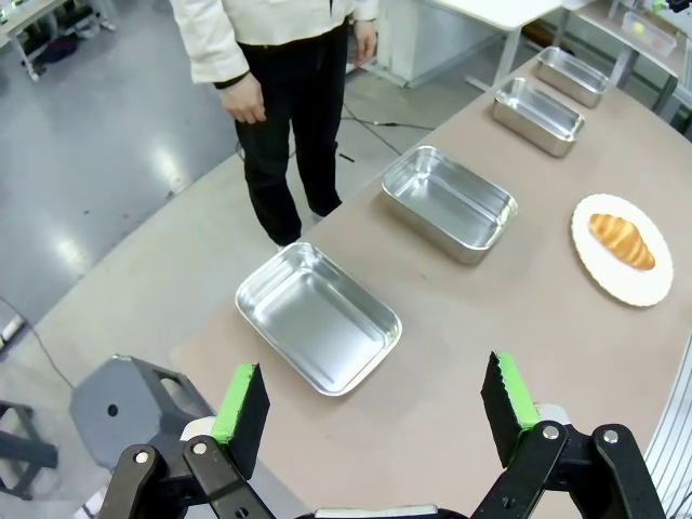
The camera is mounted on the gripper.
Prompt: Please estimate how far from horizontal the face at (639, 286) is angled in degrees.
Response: 4 deg

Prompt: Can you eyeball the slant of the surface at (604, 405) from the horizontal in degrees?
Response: 0 deg

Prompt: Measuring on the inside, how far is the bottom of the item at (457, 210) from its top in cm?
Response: 5.0 centimetres

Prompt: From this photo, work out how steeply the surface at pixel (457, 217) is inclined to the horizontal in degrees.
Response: 2 deg

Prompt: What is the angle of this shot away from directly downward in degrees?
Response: 31 deg

